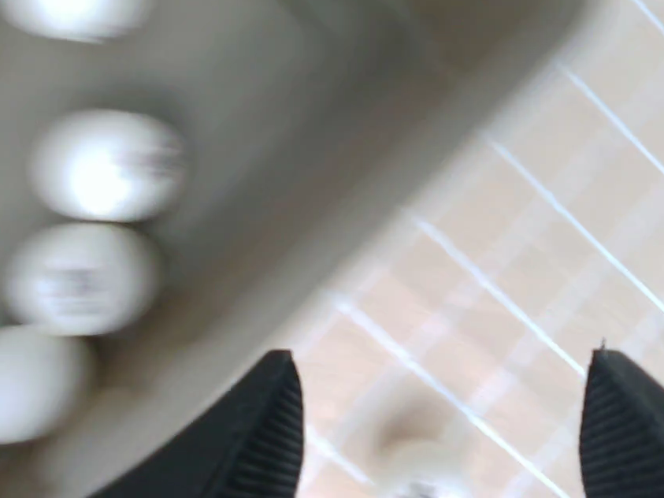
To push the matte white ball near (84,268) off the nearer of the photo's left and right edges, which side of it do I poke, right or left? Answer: right
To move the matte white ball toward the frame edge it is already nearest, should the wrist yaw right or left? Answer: right
